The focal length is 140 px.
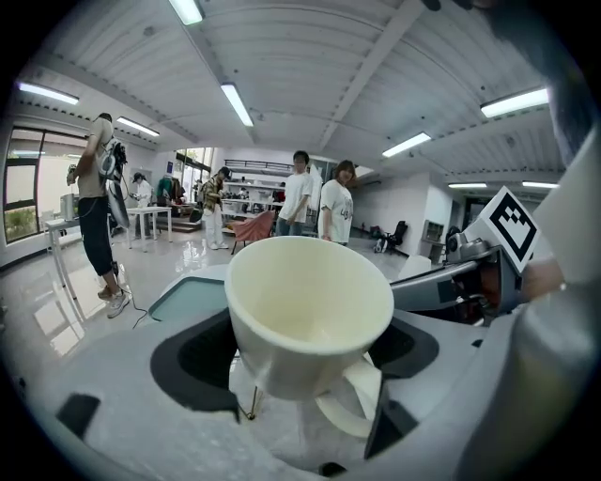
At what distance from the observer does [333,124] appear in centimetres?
232.5

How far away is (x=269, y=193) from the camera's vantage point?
350.6 centimetres

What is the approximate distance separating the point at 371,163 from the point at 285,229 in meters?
3.792

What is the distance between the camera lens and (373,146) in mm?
2959

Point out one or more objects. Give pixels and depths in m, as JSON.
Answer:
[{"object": "cup", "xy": [305, 309], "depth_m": 0.123}]

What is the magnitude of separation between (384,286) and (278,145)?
4460 millimetres

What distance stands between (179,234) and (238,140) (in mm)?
3032

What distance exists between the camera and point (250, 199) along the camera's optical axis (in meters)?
3.487

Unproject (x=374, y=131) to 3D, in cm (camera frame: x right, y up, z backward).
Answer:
(153.4, 226.6, -236.4)

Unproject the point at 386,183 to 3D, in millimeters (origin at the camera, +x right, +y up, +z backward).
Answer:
(3175, 2087, -4627)

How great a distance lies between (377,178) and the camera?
190.49 inches

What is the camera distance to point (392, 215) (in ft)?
14.558

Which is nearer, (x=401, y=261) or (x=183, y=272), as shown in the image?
(x=183, y=272)

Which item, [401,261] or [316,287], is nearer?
[316,287]

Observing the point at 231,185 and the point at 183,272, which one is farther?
the point at 231,185

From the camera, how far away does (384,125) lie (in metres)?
2.060

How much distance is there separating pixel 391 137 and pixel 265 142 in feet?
10.599

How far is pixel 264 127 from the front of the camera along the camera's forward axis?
2832mm
